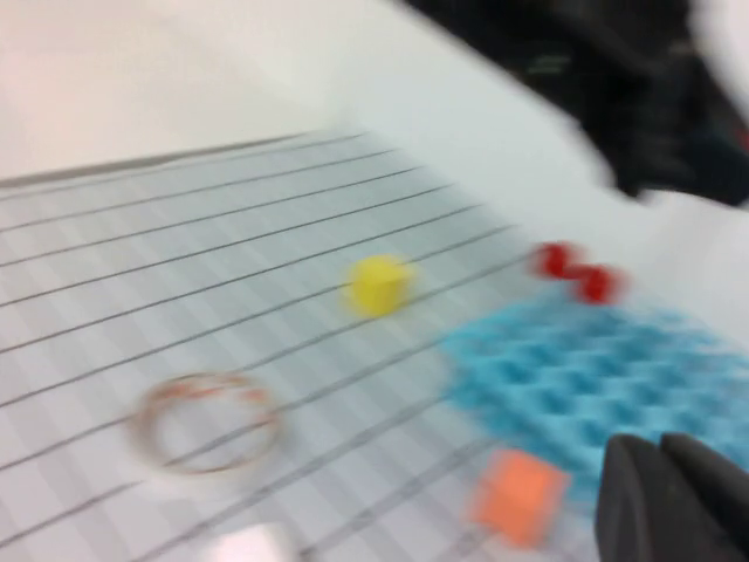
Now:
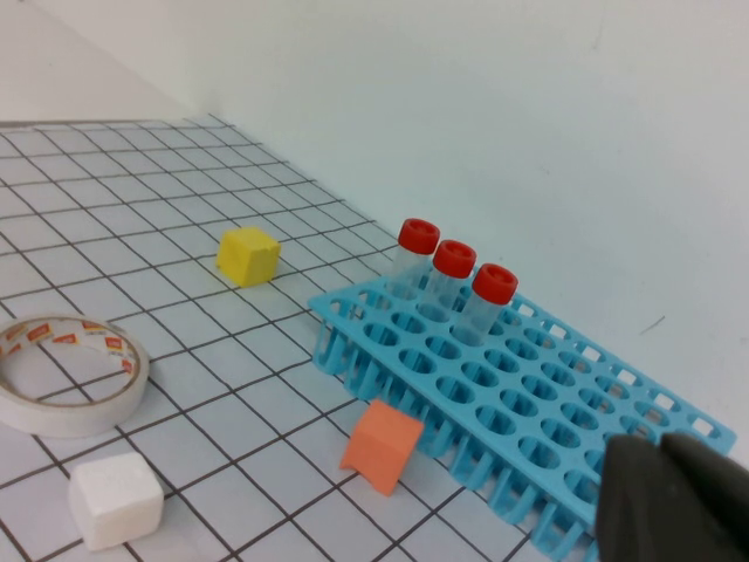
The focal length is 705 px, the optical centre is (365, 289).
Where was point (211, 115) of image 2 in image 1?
[347, 122]
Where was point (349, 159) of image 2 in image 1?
[486, 161]
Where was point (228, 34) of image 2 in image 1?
[360, 41]
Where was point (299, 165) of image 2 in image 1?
[436, 169]
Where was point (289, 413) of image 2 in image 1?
[428, 459]
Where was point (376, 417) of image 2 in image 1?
[512, 470]
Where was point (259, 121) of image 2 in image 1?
[394, 125]
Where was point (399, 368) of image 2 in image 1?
[535, 412]
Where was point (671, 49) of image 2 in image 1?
out of view
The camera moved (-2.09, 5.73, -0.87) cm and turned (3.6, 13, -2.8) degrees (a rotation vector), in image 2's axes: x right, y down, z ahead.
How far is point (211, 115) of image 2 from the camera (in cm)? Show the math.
Match in image 1: (347, 122)
Lens distortion: small
Without the rotation = (347, 122) rotated by (-3.6, -13, 2.8) degrees = (192, 159)
Disparity in y = 159 - 115 = 44 px
Pixels from centre = 159 - 289 = -130 px
Depth = (focal length · move down - pixels from centre · move ahead) / disparity = (705 · 5.73 - (-130) · (-0.87)) / 44 = (4039.65 - 113.1) / 44 = 3926.55 / 44 = 89.2 cm
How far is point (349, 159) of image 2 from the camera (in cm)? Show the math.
Match in image 1: (486, 161)
Lens distortion: small
Without the rotation = (486, 161) rotated by (-3.6, -13, 2.8) degrees = (329, 210)
Disparity in y = 210 - 159 = 51 px
Pixels from centre = 210 - 289 = -79 px
Depth = (focal length · move down - pixels from centre · move ahead) / disparity = (705 · 5.73 - (-79) · (-0.87)) / 51 = (4039.65 - 68.73) / 51 = 3970.92 / 51 = 77.9 cm
